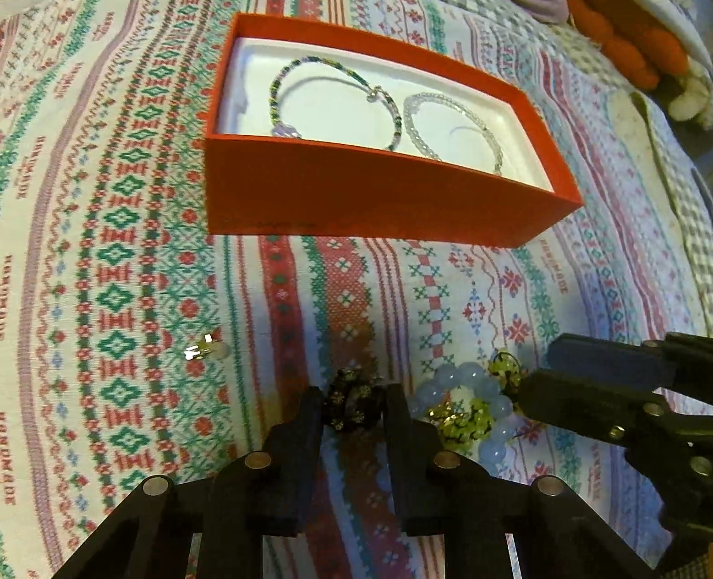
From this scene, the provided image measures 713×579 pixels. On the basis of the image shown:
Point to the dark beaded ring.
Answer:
(352, 403)

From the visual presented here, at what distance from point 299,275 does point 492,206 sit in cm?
9.0

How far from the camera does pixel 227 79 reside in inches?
4.16

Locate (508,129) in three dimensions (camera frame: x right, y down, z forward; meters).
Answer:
(0.096, -0.102, 0.170)

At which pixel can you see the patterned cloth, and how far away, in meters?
(128, 270), 0.104 meters

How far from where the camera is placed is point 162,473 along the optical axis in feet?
0.285

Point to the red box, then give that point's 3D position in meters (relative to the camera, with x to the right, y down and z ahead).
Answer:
(380, 201), at (0.009, -0.034, 0.120)

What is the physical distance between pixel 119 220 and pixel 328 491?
14.0 cm

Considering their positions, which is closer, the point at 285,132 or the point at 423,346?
the point at 285,132

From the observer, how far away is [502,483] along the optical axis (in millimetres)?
61

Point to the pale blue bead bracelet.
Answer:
(467, 398)

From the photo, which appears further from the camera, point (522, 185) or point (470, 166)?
point (470, 166)

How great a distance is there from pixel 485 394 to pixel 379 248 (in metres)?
0.085

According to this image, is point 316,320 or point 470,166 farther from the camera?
point 470,166

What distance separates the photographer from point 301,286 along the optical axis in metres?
0.128

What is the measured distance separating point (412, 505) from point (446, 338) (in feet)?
0.311

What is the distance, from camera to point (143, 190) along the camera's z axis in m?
0.115

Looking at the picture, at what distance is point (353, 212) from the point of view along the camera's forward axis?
125 mm

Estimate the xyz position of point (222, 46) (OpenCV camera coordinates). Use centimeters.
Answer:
(-9.4, -17.2, 16.5)

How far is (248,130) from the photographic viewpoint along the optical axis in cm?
10.6

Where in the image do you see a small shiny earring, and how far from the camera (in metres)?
[203,350], 0.108 metres

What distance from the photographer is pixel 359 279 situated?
139 mm
